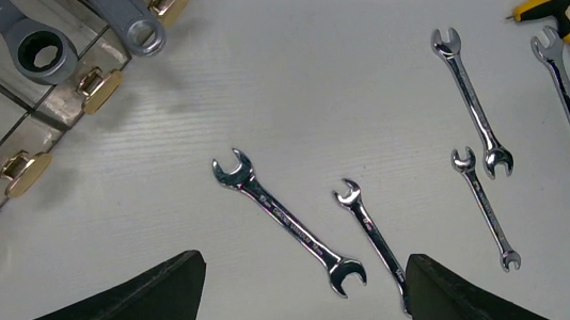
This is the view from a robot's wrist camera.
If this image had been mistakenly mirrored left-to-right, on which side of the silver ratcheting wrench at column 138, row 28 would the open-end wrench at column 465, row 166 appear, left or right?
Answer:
left
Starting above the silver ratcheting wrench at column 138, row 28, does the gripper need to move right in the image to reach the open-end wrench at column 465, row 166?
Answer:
yes
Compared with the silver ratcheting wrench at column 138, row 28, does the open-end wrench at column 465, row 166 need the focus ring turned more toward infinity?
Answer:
yes
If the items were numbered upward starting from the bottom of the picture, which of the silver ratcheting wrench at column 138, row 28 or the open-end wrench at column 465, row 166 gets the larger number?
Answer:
the silver ratcheting wrench
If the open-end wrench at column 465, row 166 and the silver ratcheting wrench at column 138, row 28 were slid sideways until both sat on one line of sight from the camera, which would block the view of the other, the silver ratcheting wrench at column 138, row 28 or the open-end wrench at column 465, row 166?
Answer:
the silver ratcheting wrench
